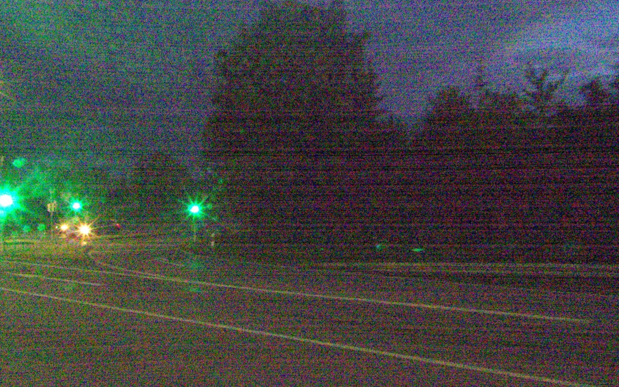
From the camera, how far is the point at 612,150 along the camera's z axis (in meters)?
14.4

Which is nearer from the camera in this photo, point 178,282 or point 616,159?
point 178,282

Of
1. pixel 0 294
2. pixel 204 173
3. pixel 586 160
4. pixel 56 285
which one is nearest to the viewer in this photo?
pixel 0 294

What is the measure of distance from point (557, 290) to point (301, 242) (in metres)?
12.8

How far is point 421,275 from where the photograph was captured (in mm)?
13197

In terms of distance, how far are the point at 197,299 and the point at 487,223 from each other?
1198 cm

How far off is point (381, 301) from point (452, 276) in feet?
22.7

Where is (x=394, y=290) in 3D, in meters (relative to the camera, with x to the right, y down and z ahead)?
(2.07, 2.29, 10.25)

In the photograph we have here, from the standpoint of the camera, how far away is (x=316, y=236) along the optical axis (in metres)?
21.0

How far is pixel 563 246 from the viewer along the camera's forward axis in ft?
49.5

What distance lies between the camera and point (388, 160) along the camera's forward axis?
2089cm

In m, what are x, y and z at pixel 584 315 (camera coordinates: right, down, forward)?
(4.89, 2.11, 7.68)

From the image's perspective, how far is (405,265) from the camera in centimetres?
1399

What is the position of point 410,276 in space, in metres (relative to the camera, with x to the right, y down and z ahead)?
(3.25, 2.60, 13.58)

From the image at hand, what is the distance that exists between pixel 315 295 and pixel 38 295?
5.97 meters

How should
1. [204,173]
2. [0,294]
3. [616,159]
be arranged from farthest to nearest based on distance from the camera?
[204,173], [616,159], [0,294]

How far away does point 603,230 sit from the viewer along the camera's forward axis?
47.4 ft

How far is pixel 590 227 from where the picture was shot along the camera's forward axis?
14.6 meters

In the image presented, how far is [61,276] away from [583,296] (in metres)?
13.6

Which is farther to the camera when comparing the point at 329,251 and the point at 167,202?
the point at 167,202

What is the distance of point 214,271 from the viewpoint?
13467 mm

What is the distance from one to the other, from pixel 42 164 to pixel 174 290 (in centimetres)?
5934

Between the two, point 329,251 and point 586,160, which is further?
point 329,251
